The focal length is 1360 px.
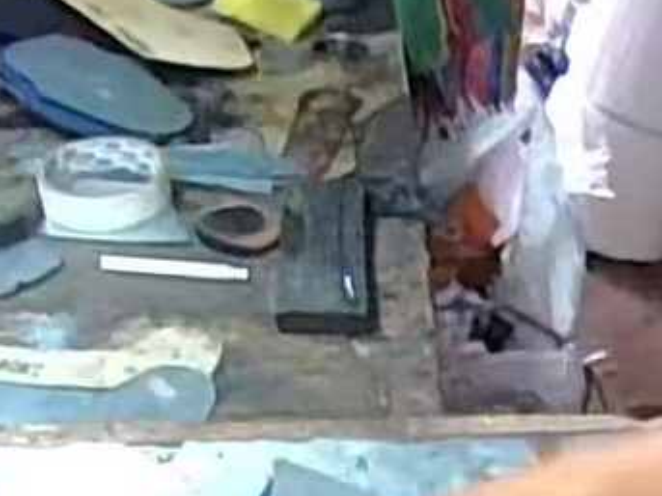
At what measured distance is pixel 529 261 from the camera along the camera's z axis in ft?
3.909

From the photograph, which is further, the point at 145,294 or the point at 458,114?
the point at 458,114

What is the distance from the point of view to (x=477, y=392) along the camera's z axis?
42.24 inches

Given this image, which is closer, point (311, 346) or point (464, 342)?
point (311, 346)

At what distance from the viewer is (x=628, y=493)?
0.358 metres

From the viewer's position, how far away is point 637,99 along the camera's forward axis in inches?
86.61

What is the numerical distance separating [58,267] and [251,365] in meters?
0.157

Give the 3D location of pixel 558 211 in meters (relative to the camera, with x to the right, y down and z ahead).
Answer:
(0.200, -0.032, 1.200)

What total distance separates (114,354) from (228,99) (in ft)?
1.174

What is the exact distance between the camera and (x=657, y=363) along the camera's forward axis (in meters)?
2.239

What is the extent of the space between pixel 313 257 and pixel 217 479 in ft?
0.711

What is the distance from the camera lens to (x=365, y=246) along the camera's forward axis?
0.835 m

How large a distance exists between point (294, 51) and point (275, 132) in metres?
0.140

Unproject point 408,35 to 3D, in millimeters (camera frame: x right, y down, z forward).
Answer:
(67, -184, 1175)

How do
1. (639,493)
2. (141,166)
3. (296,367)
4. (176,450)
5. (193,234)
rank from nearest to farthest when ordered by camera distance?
(639,493), (176,450), (296,367), (193,234), (141,166)

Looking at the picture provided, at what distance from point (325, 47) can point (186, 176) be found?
0.772ft

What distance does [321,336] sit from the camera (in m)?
0.757

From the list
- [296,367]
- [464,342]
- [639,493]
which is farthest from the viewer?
[464,342]

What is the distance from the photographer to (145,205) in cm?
86.0

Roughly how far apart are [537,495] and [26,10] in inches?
32.36

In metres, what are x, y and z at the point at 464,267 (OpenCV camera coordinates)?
(0.130, 0.019, 1.334)

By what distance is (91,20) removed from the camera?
1088 mm
